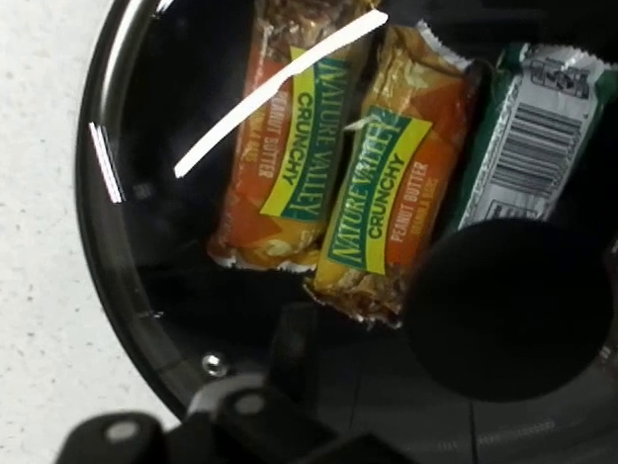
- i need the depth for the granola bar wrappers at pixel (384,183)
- About 26.9 cm.
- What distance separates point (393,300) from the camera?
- About 29.6 cm.
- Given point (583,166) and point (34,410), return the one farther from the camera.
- Point (34,410).
